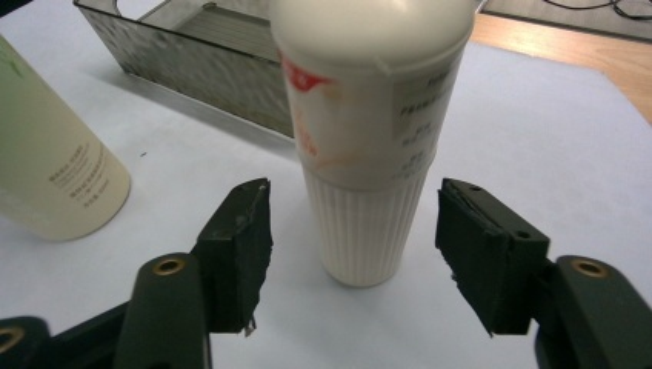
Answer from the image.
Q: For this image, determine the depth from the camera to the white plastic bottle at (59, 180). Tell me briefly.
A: Roughly 211 millimeters from the viewpoint.
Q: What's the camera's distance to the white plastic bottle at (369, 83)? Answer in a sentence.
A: Its depth is about 90 millimeters.
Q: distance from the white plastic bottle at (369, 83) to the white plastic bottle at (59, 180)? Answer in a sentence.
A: My estimate is 220 millimeters.
